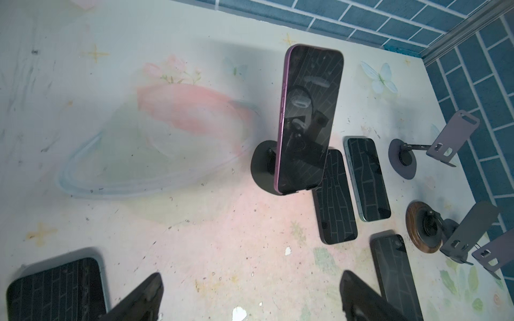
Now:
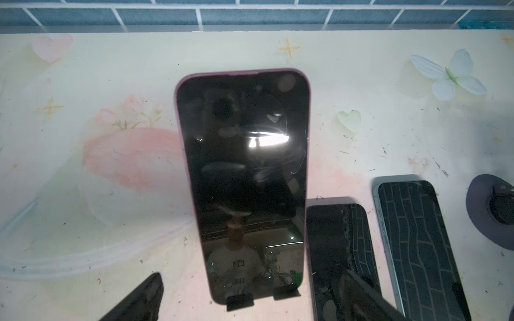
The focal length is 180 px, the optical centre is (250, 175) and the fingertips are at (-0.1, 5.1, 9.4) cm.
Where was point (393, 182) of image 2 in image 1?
[355, 138]
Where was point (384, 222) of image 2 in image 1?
[351, 161]
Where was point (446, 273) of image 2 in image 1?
[380, 188]
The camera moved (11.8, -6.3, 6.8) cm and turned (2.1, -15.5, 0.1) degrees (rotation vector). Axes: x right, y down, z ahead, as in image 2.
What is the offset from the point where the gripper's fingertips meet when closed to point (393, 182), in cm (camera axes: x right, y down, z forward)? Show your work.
Match in image 1: (355, 138)
Lens distortion: small, but non-square pixels can throw off triangulation
Depth by eye: about 21.7 cm
Right of the camera = (x - centre x) * depth / focal length = (393 - 250) * 21.7 / 180 = 17.2 cm
Down from the camera = (y - centre y) * depth / focal length = (182 - 175) * 21.7 / 180 = 0.8 cm
From the fingertips = (right, down, depth) - fingertips = (17.2, 0.8, 21.7) - (-0.1, 5.1, 9.4) = (17.3, -4.3, 12.3) cm
Would the fingertips close on that exact spot? no
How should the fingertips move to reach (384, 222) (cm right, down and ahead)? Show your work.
Match in image 1: (351, 161)
Lens distortion: small, but non-square pixels can throw off triangulation
Depth by eye: about 20.7 cm
Right of the camera: about 15.4 cm
Down from the camera: about 5.0 cm
From the fingertips = (right, down, depth) - fingertips = (15.4, 5.0, 20.7) - (-0.1, 5.1, 9.4) = (15.5, -0.1, 11.3) cm
Would the fingertips close on that exact spot? no
